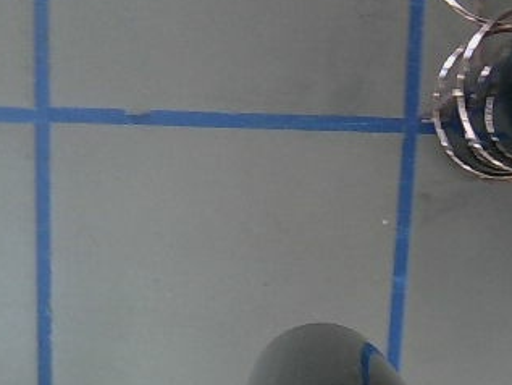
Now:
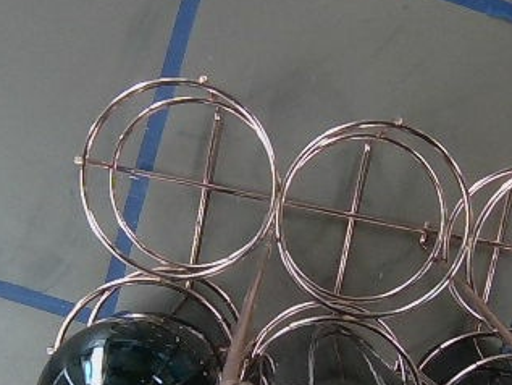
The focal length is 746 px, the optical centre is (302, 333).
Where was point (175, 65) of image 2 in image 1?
out of view
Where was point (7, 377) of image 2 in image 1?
[334, 203]
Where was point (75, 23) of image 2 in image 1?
out of view
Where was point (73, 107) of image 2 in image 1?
out of view
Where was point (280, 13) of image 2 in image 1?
out of view
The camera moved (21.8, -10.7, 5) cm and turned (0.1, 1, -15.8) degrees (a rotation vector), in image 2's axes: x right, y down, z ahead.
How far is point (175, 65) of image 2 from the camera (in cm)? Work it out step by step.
In image 1: out of view, so can't triangulate
Estimated depth ≈ 42.6 cm
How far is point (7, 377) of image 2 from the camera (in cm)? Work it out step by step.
In image 1: (334, 203)
Lens distortion: small
Without the rotation = (334, 203) rotated by (-0.1, -1, 15.8) degrees = (355, 216)
Parallax in x = 355 − 7 = 348 px
Pixels from centre = 355 − 302 = 53 px
Depth = (focal length × move right − pixels from centre × move ahead) ÷ parallax = (746 × 21.8 − 53 × 5) ÷ 348 = (16262.8 − 265) ÷ 348 = 15997.8 ÷ 348 = 46.0 cm
